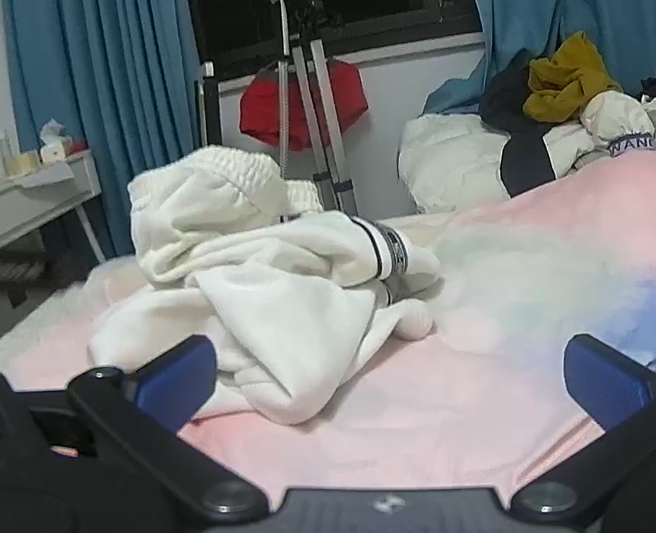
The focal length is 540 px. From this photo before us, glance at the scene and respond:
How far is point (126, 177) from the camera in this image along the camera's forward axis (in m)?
1.977

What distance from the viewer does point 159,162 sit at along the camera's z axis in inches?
73.36

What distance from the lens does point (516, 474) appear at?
0.303m

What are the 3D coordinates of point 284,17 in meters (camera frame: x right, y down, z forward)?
(-0.133, -0.680, 1.388)

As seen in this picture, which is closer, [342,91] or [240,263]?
[240,263]

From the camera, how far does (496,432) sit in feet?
1.145

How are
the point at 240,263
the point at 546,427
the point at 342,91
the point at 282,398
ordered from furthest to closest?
the point at 342,91 > the point at 240,263 > the point at 282,398 > the point at 546,427

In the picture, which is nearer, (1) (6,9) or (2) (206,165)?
(2) (206,165)

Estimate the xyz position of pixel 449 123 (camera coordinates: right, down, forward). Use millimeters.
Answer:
(317, -375, 1367)

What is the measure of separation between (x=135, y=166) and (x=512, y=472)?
1919mm

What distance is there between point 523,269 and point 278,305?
268 mm

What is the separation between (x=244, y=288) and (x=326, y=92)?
3.660 ft

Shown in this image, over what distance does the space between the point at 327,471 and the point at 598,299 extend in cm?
28.6

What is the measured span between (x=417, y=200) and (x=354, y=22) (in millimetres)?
854

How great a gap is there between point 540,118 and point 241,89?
103.1cm

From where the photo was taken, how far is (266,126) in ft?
5.182

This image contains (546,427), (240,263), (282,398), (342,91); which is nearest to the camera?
(546,427)

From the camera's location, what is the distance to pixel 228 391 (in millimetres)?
430

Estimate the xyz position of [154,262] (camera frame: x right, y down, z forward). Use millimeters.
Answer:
(-154, -1, 467)

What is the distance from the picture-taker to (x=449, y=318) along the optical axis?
50.2 centimetres

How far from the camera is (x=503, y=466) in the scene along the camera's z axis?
0.316 m

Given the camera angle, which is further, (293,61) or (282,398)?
(293,61)

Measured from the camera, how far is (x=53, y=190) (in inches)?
67.06
